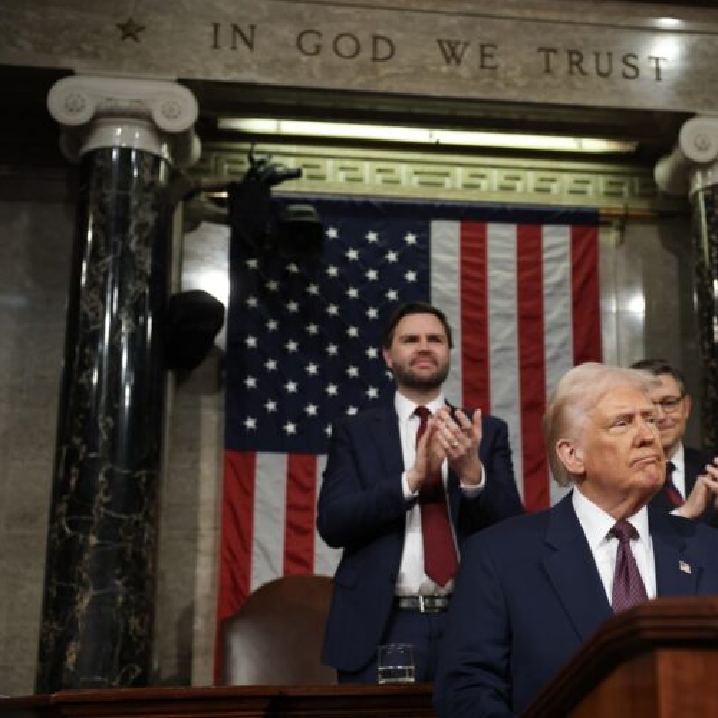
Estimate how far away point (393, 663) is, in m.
3.773
